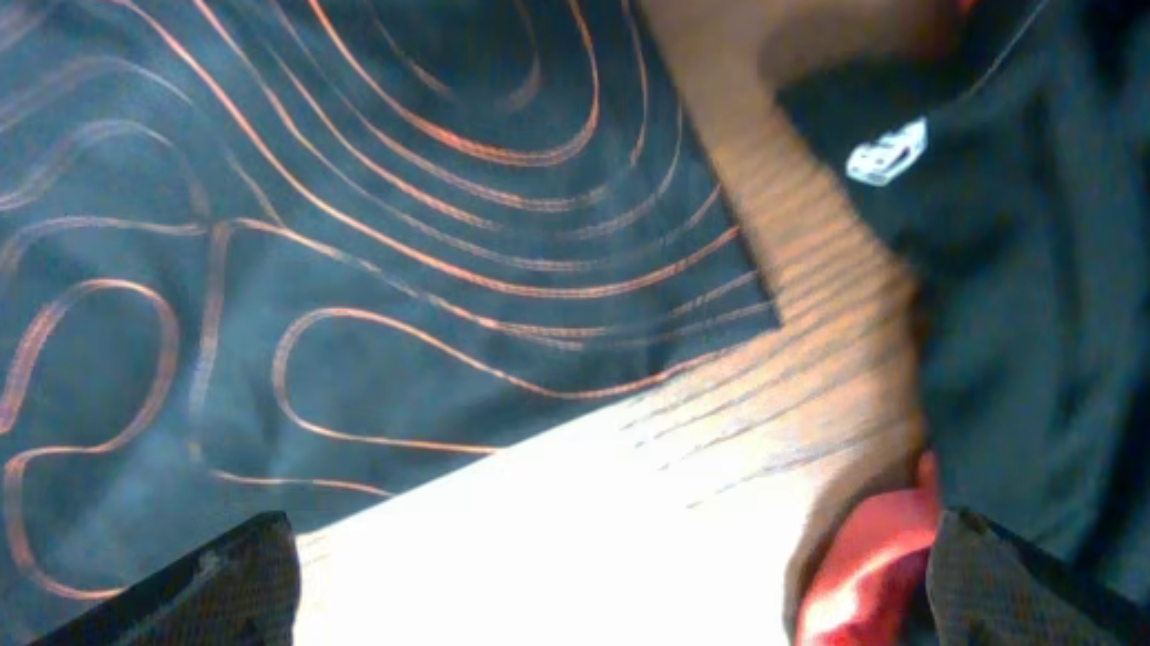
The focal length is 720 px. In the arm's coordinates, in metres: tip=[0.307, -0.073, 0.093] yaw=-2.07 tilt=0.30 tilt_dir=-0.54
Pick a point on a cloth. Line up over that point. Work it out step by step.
Cloth: pixel (320, 231)
Where the gripper would land: (604, 382)
Error right in the picture ≈ -0.077 m
Error up in the picture ≈ 0.041 m
Picture right, in the arm's axes = (cos(yaw), sin(yaw)) = (cos(-2.07), sin(-2.07)) = (-0.479, -0.878)
Picture up, in the arm's axes = (-sin(yaw), cos(yaw)) = (0.878, -0.479)
Move = error right · picture right + error up · picture up = -0.077 · (-0.479, -0.878) + 0.041 · (0.878, -0.479) = (0.073, 0.048) m
New position = tip + move = (0.307, -0.073) + (0.073, 0.048) = (0.380, -0.025) m
Length of the move = √(0.073² + 0.048²) = 0.087 m
Lined up before the move (within 0.02 m)? 0.087 ≥ 0.02, so no
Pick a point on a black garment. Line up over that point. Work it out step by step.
Black garment: pixel (1100, 216)
Where the gripper would land: (604, 382)
Error right in the picture ≈ 0.111 m
Error up in the picture ≈ 0.047 m
Picture right, in the arm's axes = (cos(yaw), sin(yaw)) = (cos(-2.07), sin(-2.07)) = (-0.479, -0.878)
Picture up, in the arm's axes = (-sin(yaw), cos(yaw)) = (0.878, -0.479)
Move = error right · picture right + error up · picture up = 0.111 · (-0.479, -0.878) + 0.047 · (0.878, -0.479) = (-0.012, -0.120) m
New position = tip + move = (0.307, -0.073) + (-0.012, -0.120) = (0.295, -0.193) m
Length of the move = √((-0.012)² + (-0.120)²) = 0.121 m
Lined up before the move (within 0.02 m)? 0.121 ≥ 0.02, so no
